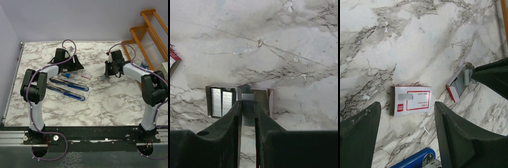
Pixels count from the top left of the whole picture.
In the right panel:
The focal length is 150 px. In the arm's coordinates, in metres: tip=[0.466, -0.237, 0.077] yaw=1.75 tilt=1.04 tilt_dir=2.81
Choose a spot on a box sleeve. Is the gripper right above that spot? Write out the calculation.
Box sleeve: at (411, 100)
Spot straight below the gripper: (380, 99)
Gap right in the picture ≈ 0.042 m
Gap up in the picture ≈ -0.003 m
Picture right, in the arm's axes = (cos(yaw), sin(yaw)) = (cos(1.75), sin(1.75)) = (-0.178, 0.984)
Picture up, in the arm's axes = (-sin(yaw), cos(yaw)) = (-0.984, -0.178)
Move = gap right * picture right + gap up * picture up = 0.042 * (-0.178, 0.984) + (-0.003) * (-0.984, -0.178) = (-0.005, 0.042) m
Goal = tip + move = (0.466, -0.237) + (-0.005, 0.042) = (0.461, -0.195) m
Length of the move = sqrt((-0.005)^2 + 0.042^2) = 0.042 m
Lined up (within 0.02 m)? 0.042 >= 0.02, so no
